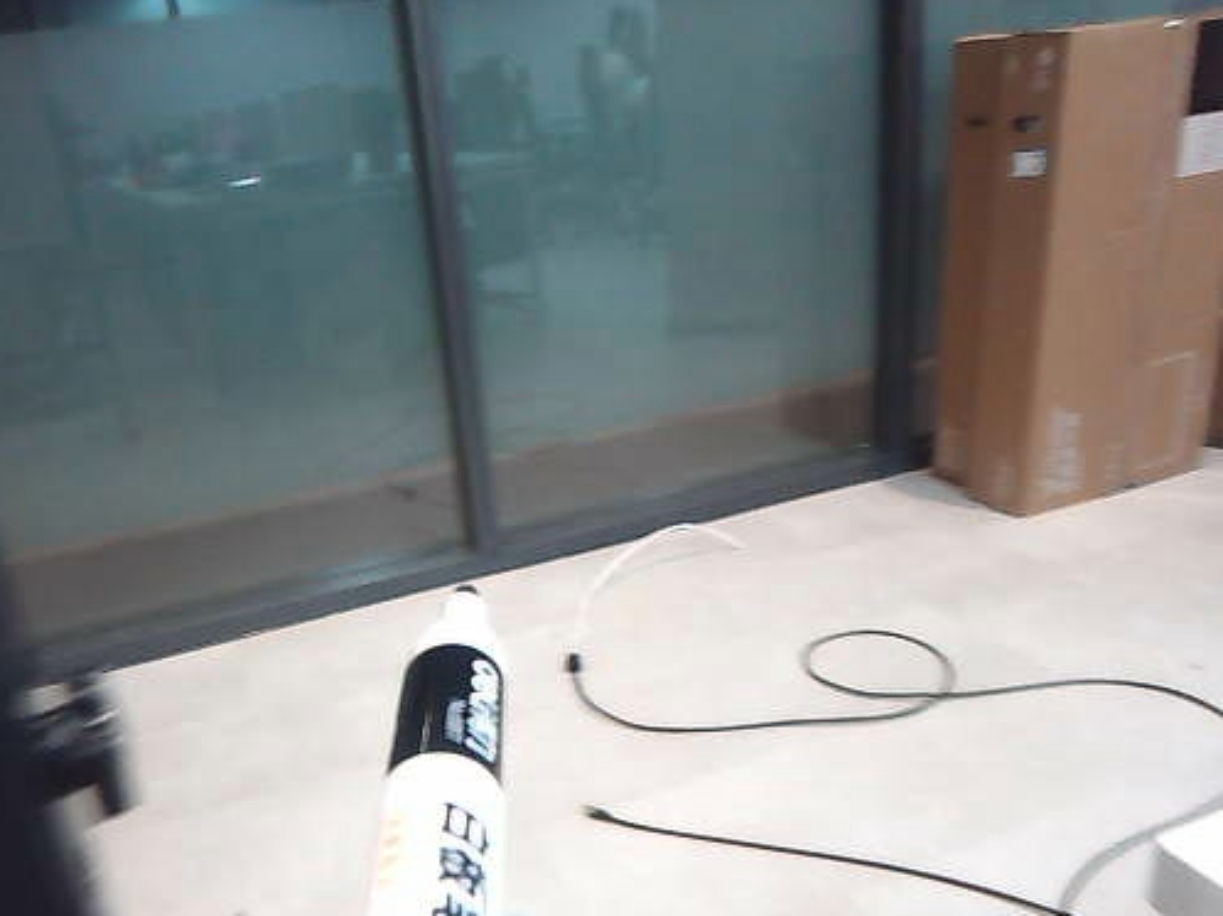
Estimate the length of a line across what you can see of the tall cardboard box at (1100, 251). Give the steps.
Physical span: about 95.1 cm
Edge pixels: (1089, 496), (1112, 25)
Apparent span = sqrt((1112 - 1089)^2 + (496 - 25)^2) = 472 px
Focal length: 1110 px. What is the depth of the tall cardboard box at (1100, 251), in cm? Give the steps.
Distance from the camera = focal length * physical span / apparent span = 1110 * 95.1 / 472 = 223.6 cm
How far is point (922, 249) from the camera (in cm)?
256.8
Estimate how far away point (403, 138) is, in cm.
214.3
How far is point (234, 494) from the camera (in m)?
2.257
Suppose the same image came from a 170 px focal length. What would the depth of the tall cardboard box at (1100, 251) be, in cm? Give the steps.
Distance from the camera = focal length * physical span / apparent span = 170 * 95.1 / 472 = 34.3 cm
